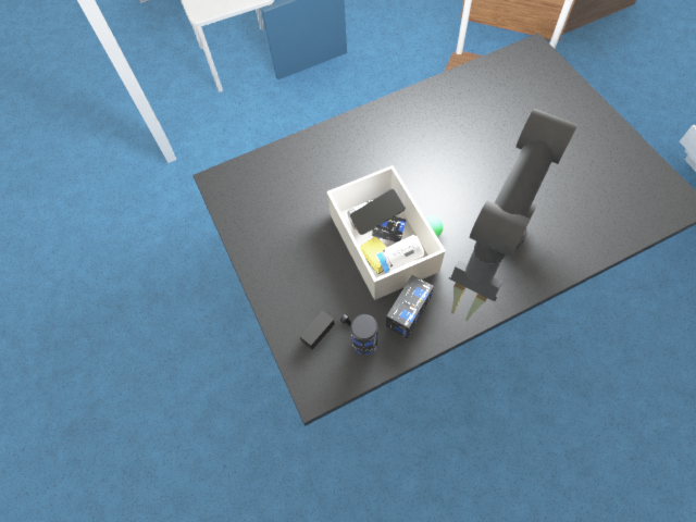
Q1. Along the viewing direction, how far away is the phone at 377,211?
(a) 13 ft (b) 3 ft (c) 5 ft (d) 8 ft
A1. c

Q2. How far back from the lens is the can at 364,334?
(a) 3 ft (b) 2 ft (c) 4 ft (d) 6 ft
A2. c

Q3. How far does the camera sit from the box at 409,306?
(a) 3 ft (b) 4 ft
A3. b

